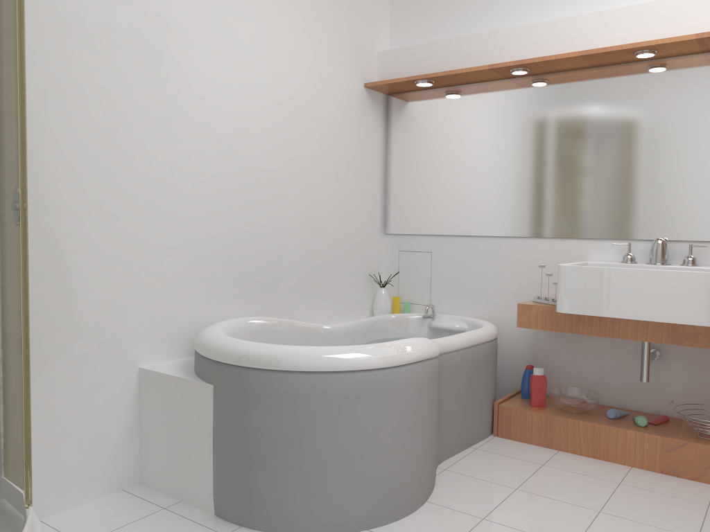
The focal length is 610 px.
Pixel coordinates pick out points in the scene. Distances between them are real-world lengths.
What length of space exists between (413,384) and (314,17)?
2096 millimetres

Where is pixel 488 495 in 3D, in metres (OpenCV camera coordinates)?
(0.54, 0.93, 2.50)

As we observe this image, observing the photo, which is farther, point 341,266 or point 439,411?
point 341,266

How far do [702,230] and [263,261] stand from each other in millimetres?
2125

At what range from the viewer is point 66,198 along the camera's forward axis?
88.2 inches

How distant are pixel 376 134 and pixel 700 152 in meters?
1.79

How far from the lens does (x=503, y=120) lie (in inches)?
137

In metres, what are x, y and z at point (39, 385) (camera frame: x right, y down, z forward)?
(-1.12, 0.43, 2.19)

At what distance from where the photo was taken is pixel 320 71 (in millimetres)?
3371

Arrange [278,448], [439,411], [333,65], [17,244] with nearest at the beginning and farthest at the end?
[17,244] → [278,448] → [439,411] → [333,65]

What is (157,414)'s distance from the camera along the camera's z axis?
246 cm

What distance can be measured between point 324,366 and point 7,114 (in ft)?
4.02

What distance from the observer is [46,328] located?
7.24ft

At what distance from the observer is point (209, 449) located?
2287 millimetres

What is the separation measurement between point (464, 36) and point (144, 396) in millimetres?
2532

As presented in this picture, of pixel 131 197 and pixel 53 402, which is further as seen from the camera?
pixel 131 197

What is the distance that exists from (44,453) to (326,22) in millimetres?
2525

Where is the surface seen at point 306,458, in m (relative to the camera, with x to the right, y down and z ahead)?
(-0.17, 0.66, 2.12)

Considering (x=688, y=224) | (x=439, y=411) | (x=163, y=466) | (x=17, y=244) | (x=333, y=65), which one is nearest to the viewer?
(x=17, y=244)

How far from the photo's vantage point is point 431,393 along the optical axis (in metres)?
2.43

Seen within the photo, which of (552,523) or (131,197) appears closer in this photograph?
(552,523)

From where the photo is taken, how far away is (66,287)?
2.26 meters

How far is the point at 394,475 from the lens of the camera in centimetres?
224
